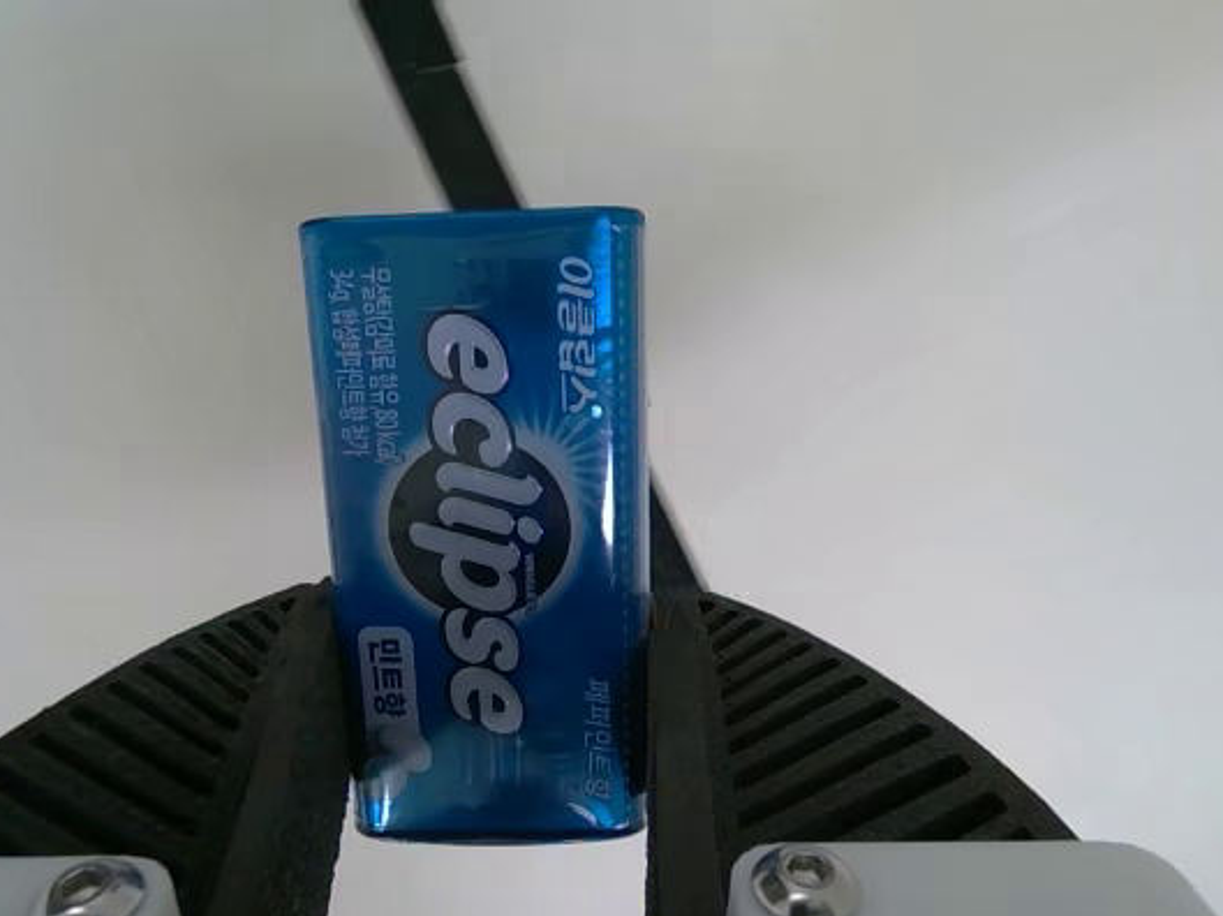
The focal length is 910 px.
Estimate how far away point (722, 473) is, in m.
0.24
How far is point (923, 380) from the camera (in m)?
0.23
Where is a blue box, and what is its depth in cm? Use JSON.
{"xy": [475, 334], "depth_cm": 9.7}
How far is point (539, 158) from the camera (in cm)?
23.6
